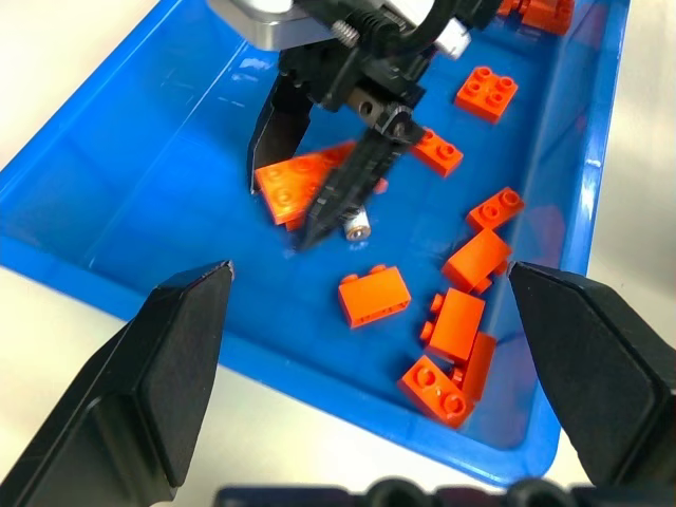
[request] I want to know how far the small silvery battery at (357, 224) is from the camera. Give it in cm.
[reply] 20.4 centimeters
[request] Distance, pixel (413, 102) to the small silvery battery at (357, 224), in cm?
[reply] 6.4 centimeters
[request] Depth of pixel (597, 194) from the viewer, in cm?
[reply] 16.9 centimeters
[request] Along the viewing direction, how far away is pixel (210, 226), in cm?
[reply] 21.2 centimeters
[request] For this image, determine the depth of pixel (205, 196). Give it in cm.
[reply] 22.0 centimeters
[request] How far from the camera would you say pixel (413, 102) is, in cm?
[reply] 16.2 centimeters
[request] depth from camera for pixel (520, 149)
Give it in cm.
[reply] 24.0 centimeters
